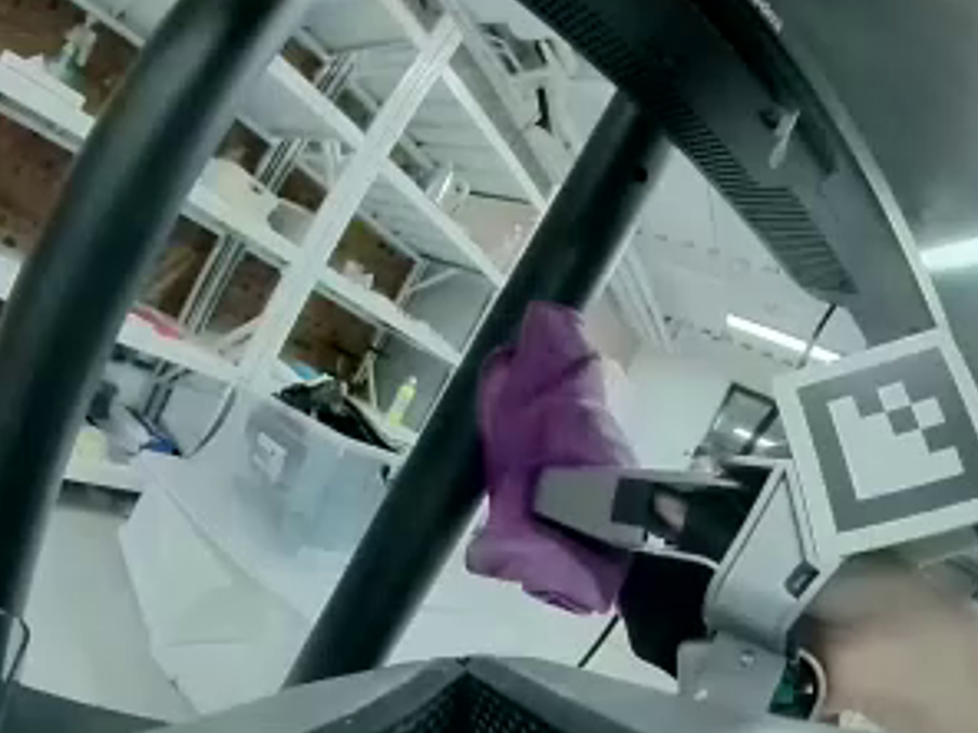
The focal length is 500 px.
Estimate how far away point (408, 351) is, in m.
2.55
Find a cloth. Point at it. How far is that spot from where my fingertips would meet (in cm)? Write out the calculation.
Where the fingertips would meet: pixel (481, 648), depth ≈ 11.0 cm
Cloth: pixel (543, 387), depth ≈ 24.6 cm
Forward = object depth - fingertip depth = 24.6 - 11.0 = 13.6 cm
Right of the fingertips ≈ 4.0 cm
Down from the fingertips ≈ -6.9 cm
Total distance = √(forward² + right² + down²) = √(13.6² + 4.0² + (-6.9)²) = 15.8 cm
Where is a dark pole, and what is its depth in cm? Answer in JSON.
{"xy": [579, 242], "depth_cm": 25.2}
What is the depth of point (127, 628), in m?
1.02
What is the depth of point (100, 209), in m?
0.16
